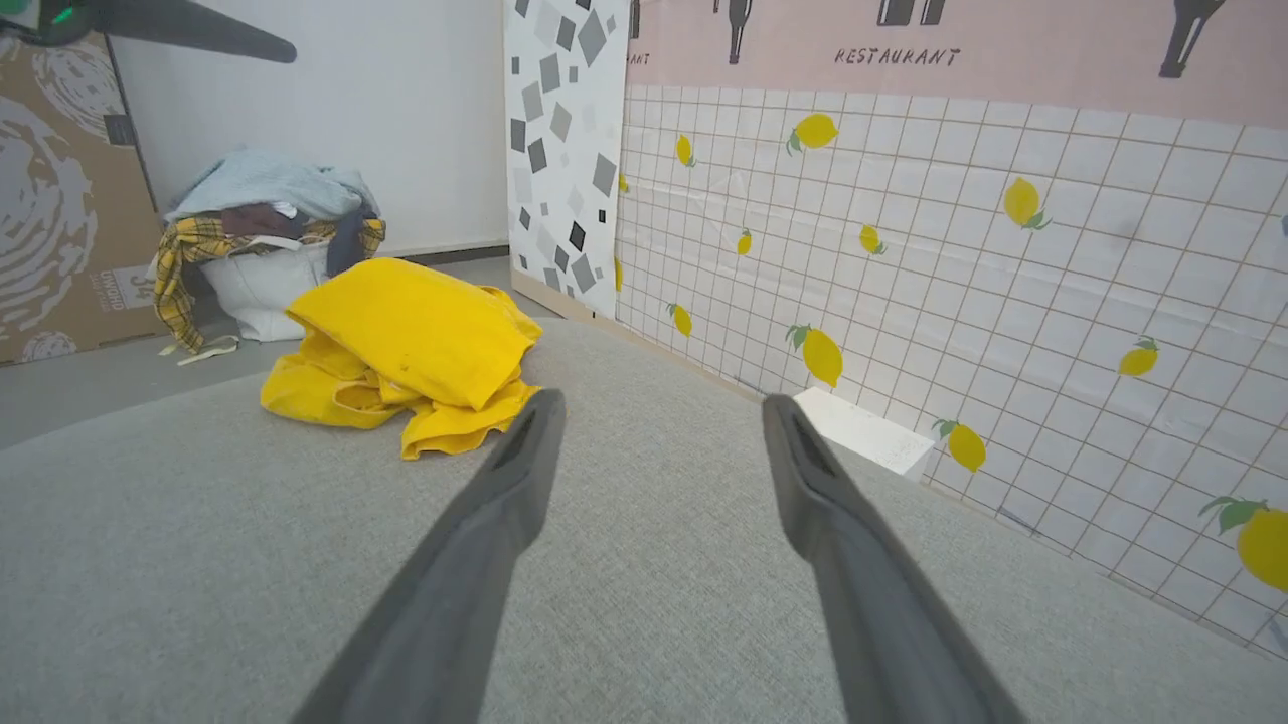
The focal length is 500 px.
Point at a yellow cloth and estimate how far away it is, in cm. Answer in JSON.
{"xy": [418, 338], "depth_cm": 31.9}
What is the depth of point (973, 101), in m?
0.616
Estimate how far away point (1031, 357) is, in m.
0.637
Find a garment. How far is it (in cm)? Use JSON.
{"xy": [253, 177], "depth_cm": 111.3}
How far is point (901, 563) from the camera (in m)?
0.068
